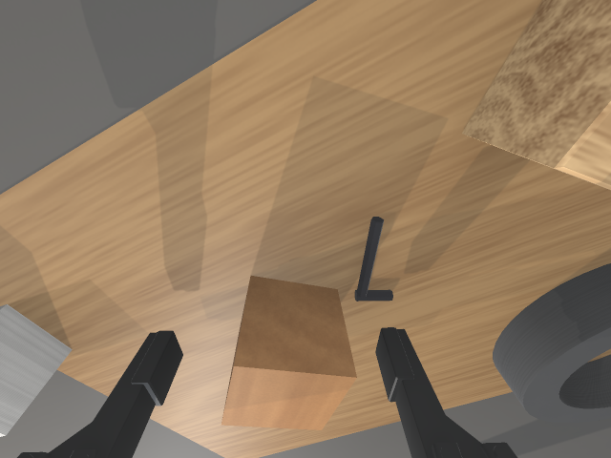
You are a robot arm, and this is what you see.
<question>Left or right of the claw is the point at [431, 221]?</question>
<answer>Hmm, right.</answer>
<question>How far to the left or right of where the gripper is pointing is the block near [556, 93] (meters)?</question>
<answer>0.068 meters right, roughly.</answer>
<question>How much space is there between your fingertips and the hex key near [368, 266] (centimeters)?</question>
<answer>5.0 centimeters, roughly.</answer>
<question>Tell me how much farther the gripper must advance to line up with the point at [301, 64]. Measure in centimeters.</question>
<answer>Estimated 1.6 centimeters.</answer>
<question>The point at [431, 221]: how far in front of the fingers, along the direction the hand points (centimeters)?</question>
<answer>Estimated 1.8 centimeters.</answer>
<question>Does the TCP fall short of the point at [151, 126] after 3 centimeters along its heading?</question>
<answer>No.</answer>
